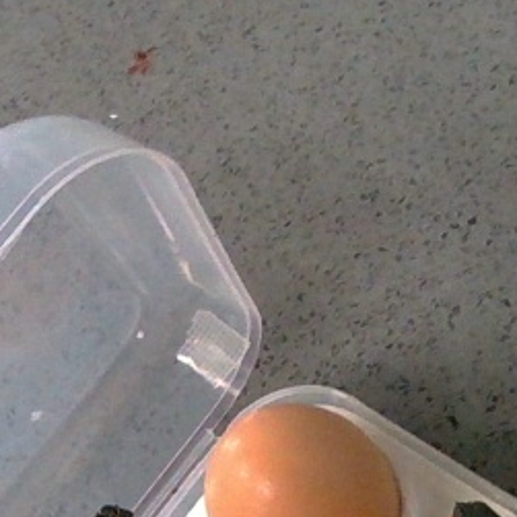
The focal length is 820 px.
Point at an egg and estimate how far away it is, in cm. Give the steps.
Pixel: (301, 493)
Edges: (204, 489), (398, 497)
Size in the image = √((398 - 204)² + (497 - 489)²) = 194 px
Real size ≈ 4.1 cm
Depth = focal length × real size / size in the image = 820 × 4.1 / 194 = 17.3 cm
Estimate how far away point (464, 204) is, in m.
0.250
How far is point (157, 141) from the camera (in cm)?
31.5
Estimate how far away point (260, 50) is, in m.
0.317
